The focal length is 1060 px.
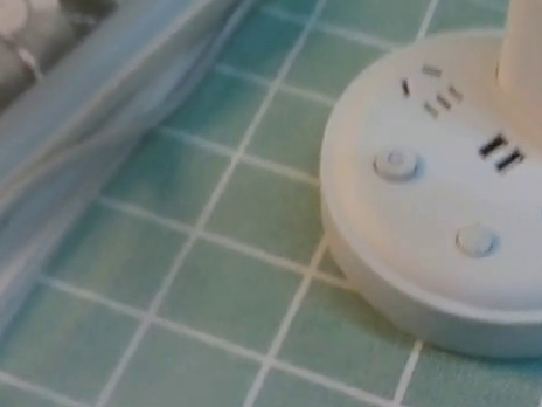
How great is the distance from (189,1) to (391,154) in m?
0.114

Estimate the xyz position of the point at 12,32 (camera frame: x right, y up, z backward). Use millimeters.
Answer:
(-99, 66, -415)

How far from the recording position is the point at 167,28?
0.431 m

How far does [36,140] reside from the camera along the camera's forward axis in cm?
40.6

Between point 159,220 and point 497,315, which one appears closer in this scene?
point 497,315

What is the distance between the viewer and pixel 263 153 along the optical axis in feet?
1.395

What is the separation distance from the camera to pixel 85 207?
414 millimetres

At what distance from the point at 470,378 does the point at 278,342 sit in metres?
0.069

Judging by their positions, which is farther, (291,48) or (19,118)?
(291,48)

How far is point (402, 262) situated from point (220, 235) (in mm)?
78

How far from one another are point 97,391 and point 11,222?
0.074m

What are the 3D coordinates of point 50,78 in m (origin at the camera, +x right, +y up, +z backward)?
(-0.083, 0.047, -0.405)

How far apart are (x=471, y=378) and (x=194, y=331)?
0.100 metres

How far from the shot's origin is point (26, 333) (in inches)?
15.22

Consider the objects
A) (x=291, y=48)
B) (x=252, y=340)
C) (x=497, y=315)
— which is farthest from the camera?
(x=291, y=48)

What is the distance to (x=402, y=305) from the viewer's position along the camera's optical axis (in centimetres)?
36.6

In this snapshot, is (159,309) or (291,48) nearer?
(159,309)

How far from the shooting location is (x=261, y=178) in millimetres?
419

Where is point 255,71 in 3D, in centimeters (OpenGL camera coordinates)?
(-0.7, 5.6, -44.8)

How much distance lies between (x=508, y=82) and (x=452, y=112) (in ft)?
0.078

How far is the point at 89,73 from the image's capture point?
41.5 centimetres

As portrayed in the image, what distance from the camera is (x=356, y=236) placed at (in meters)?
0.371

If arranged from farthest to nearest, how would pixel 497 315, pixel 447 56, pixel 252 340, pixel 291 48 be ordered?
pixel 291 48 > pixel 447 56 > pixel 252 340 > pixel 497 315
